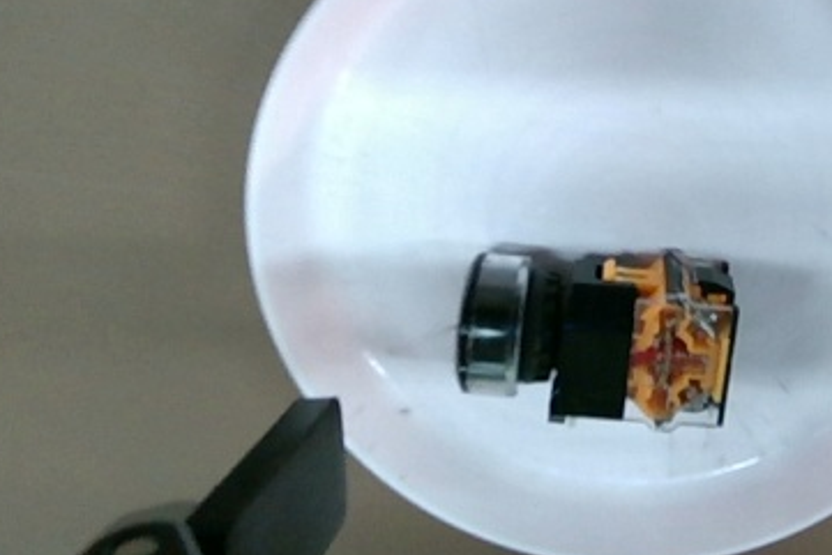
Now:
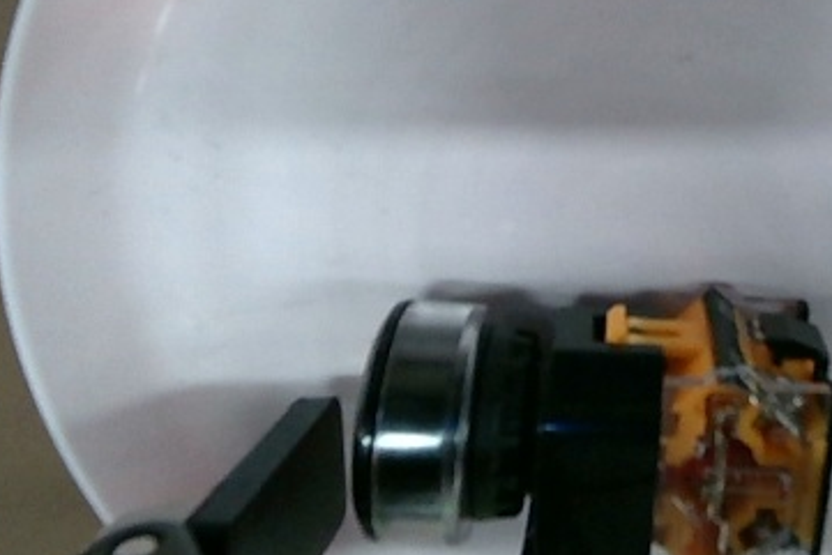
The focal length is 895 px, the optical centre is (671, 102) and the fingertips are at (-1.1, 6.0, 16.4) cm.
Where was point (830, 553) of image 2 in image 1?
[731, 408]
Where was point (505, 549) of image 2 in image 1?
[541, 399]
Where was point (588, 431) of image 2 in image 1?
[591, 330]
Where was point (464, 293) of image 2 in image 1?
[517, 249]
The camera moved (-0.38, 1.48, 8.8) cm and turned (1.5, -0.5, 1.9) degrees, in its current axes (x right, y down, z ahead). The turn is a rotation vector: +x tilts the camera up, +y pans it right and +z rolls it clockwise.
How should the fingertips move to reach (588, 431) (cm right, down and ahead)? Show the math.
Match in image 1: (591, 330)
Lens distortion: small
Corrected for the turn = (591, 330) rotated by (-1.5, 0.5, -1.9) degrees = (606, 357)
Shift in y = 357 - 431 = -74 px
Pixels from centre = 357 - 102 = 255 px
Depth = (focal length × move down - pixels from centre × move ahead) / shift = (895 × 1.48 - 255 × 8.8) / (-74) = (1324.6 - 2244) / (-74) = -919.4 / (-74) = 12.4 cm
Right of the camera = (x - centre x) × depth / focal length = (588 - 671) × 12.4 / 895 = -1.1 cm
Down from the camera = (y - centre y) × depth / focal length = (431 - 102) × 12.4 / 895 = 4.6 cm
From the fingertips = (right, down, depth) - fingertips = (-1.1, 4.6, 12.4) - (-1.1, 6.0, 16.4) = (0.0, -1.4, -4.0) cm
Between the fingers? no
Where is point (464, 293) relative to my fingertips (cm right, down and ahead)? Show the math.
Match in image 1: (517, 249)
Lens distortion: small
Corrected for the turn = (517, 249) rotated by (-1.5, 0.5, -1.9) degrees = (530, 278)
Shift in x = 530 - 464 = 66 px
Pixels from centre = 530 - 671 = -141 px
Depth = (focal length × move right - pixels from centre × move ahead) / shift = (895 × (-0.38) - (-141) × 8.8) / 66 = (-340.1 - (-1240.8)) / 66 = 900.7 / 66 = 13.6 cm
Right of the camera = (x - centre x) × depth / focal length = (464 - 671) × 13.6 / 895 = -3.1 cm
Down from the camera = (y - centre y) × depth / focal length = (293 - 102) × 13.6 / 895 = 2.9 cm
From the fingertips = (right, down, depth) - fingertips = (-3.1, 2.9, 13.6) - (-1.1, 6.0, 16.4) = (-2.0, -3.1, -2.8) cm
Between the fingers? no
